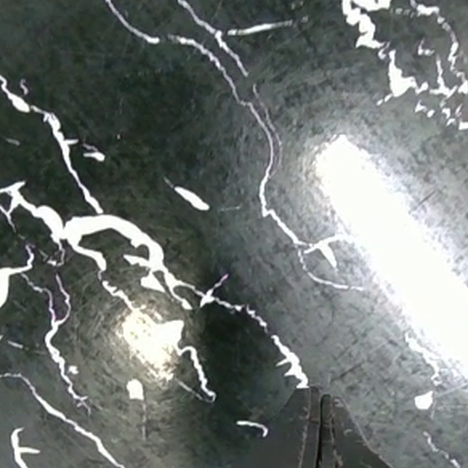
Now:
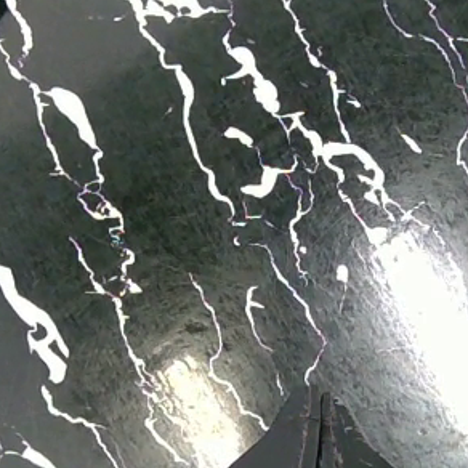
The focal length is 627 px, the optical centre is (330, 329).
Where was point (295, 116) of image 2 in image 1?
[13, 189]
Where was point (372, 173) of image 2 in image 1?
[145, 250]
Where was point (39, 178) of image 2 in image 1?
out of view
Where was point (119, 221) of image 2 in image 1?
out of view
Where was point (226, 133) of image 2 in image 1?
out of view
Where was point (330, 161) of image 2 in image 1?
[81, 243]
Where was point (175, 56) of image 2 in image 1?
out of view
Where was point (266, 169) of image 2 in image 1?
out of view
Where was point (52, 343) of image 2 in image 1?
out of view
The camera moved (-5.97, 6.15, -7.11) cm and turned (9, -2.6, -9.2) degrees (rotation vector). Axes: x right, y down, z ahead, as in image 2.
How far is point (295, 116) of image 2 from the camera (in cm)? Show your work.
In image 1: (13, 189)
Lens distortion: small
Without the rotation = (13, 189) rotated by (-9, 2.6, 9.2) degrees = (73, 247)
Parallax in x = 73 − 295 = -222 px
Pixels from centre = 73 − 330 = -257 px
Depth = (focal length × move right − pixels from centre × move ahead) ÷ parallax = (627 × (-5.97) − (-257) × (-7.11)) ÷ (-222) = (-3743.19 − 1827.27) ÷ (-222) = -5570.46 ÷ (-222) = 25.1 cm
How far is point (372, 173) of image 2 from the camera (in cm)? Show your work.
In image 1: (145, 250)
Lens distortion: small
Without the rotation = (145, 250) rotated by (-9, 2.6, 9.2) degrees = (184, 323)
Parallax in x = 184 − 372 = -188 px
Pixels from centre = 184 − 330 = -146 px
Depth = (focal length × move right − pixels from centre × move ahead) ÷ parallax = (627 × (-5.97) − (-146) × (-7.11)) ÷ (-188) = (-3743.19 − 1038.06) ÷ (-188) = -4781.25 ÷ (-188) = 25.4 cm
